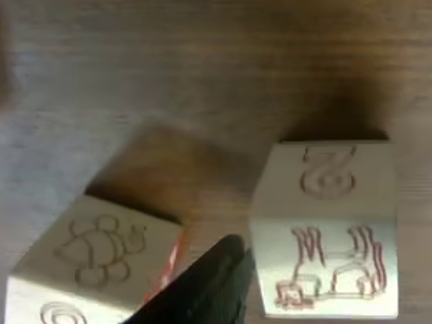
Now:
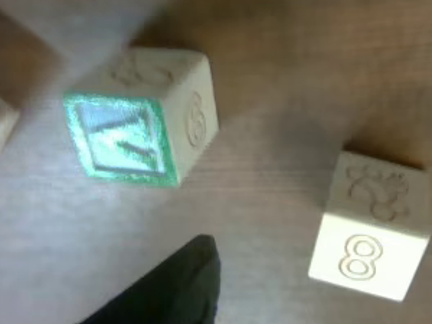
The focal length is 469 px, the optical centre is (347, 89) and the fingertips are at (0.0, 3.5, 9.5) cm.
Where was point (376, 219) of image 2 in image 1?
[78, 285]
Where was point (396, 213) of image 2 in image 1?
[110, 278]
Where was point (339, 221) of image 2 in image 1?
[29, 286]
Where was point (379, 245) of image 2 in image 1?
[82, 316]
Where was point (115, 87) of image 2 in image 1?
out of view
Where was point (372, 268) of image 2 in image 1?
out of view
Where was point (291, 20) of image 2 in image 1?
[7, 36]
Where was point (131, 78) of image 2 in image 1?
out of view
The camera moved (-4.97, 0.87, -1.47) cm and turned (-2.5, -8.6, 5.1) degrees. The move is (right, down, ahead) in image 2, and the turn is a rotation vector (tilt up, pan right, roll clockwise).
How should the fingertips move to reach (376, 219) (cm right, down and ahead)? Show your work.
In image 1: (78, 285)
Lens distortion: small
Corrected for the turn = (78, 285) rotated by (2.5, 8.6, -5.1) degrees = (184, 267)
Shift in x = 184 - 376 = -192 px
Pixels from centre = 184 - 347 = -163 px
Depth = (focal length * move right - pixels from centre * move ahead) / shift = (469 * (-4.97) - (-163) * (-1.47)) / (-192) = (-2330.93 - 239.61) / (-192) = -2570.54 / (-192) = 13.4 cm
Right of the camera = (x - centre x) * depth / focal length = (376 - 347) * 13.4 / 469 = 0.8 cm
Down from the camera = (y - centre y) * depth / focal length = (219 - 89) * 13.4 / 469 = 3.7 cm
From the fingertips = (right, down, depth) - fingertips = (0.8, 3.7, 13.4) - (0.0, 3.5, 9.5) = (0.8, 0.2, 3.9) cm
Would closing now pinch that exact spot? no
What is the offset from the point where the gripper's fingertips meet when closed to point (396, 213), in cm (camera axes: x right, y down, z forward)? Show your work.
In image 1: (110, 278)
Lens distortion: small
Corrected for the turn = (110, 278) rotated by (2.5, 8.6, -5.1) degrees = (211, 260)
Shift in x = 211 - 396 = -185 px
Pixels from centre = 211 - 347 = -136 px
Depth = (focal length * move right - pixels from centre * move ahead) / shift = (469 * (-4.97) - (-136) * (-1.47)) / (-185) = (-2330.93 - 199.92) / (-185) = -2530.85 / (-185) = 13.7 cm
Right of the camera = (x - centre x) * depth / focal length = (396 - 347) * 13.7 / 469 = 1.4 cm
Down from the camera = (y - centre y) * depth / focal length = (213 - 89) * 13.7 / 469 = 3.6 cm
From the fingertips = (right, down, depth) - fingertips = (1.4, 3.6, 13.7) - (0.0, 3.5, 9.5) = (1.4, 0.1, 4.2) cm
Would closing now pinch that exact spot? no
